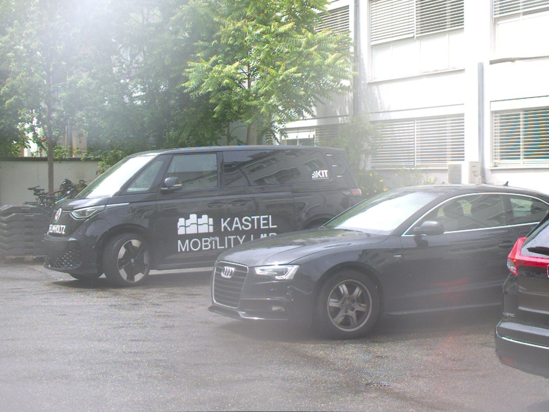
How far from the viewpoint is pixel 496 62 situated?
25341mm

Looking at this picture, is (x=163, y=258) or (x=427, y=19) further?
(x=427, y=19)

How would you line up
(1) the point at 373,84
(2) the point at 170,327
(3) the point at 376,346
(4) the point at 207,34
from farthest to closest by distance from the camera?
(1) the point at 373,84
(4) the point at 207,34
(2) the point at 170,327
(3) the point at 376,346

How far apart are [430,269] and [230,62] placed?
17018mm

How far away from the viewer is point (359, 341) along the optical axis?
1069 centimetres

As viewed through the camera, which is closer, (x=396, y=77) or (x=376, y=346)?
(x=376, y=346)

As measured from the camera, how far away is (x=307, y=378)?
8.89 metres

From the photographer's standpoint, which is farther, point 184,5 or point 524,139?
point 184,5

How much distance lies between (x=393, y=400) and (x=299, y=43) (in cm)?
1978

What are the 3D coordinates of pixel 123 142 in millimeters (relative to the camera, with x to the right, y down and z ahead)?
(-3950, -1653, 30659)

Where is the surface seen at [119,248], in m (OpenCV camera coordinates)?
(-2.07, 0.56, 15.63)

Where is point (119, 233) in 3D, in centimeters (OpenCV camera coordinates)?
(-209, 37, 1578)

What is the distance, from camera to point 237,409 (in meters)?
7.68

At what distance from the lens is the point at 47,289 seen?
50.8 feet

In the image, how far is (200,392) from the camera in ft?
27.5

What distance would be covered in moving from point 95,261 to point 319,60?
13.2 m

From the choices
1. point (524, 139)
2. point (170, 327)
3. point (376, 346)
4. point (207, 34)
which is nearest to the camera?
point (376, 346)

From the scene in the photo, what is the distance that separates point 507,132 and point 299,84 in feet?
15.5

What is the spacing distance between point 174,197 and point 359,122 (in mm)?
15461

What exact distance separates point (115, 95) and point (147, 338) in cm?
1768

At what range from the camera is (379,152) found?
89.4 ft

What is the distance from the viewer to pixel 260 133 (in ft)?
100

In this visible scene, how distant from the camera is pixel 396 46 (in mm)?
29372
